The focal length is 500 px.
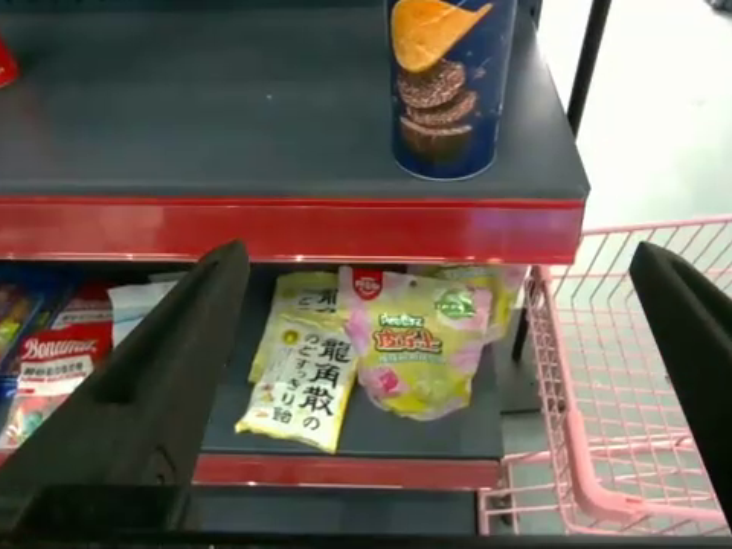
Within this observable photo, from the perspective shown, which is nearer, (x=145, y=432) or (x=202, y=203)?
(x=145, y=432)

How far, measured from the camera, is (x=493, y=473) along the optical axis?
1.964 ft

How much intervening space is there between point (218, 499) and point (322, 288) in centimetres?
50.9

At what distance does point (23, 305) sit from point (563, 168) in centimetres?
80.0

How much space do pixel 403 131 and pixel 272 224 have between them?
0.312ft

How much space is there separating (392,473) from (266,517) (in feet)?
1.478

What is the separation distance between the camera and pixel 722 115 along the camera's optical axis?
203.4cm

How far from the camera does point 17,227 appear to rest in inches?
12.82

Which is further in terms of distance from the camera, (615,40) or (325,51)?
(615,40)

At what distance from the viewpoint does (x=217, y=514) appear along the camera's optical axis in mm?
962

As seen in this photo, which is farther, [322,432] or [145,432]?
[322,432]

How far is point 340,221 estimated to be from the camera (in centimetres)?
29.8

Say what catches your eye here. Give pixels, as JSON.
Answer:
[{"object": "pink wire cart", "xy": [578, 444]}]

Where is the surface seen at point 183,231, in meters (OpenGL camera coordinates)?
(-0.111, 0.026, -0.312)

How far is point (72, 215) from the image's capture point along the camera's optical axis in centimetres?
31.7

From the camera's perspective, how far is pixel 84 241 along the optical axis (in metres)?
0.323

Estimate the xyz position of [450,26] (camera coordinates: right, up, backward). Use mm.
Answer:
(39, 114, -228)

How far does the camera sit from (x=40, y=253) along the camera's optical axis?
1.083 feet
